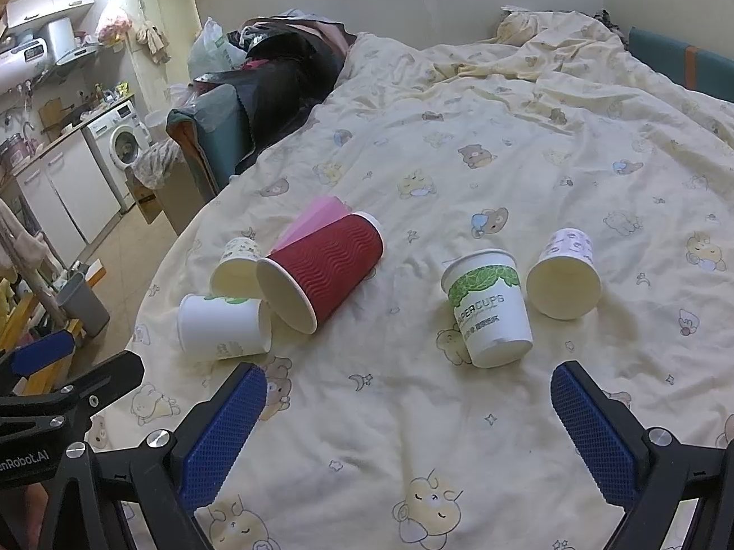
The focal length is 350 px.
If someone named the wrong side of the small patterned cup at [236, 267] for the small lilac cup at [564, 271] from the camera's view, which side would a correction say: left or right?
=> right
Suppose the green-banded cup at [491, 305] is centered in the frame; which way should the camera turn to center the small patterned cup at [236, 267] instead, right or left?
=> left
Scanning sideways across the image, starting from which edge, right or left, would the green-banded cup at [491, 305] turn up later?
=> left
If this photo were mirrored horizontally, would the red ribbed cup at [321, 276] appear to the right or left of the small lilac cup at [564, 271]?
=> right
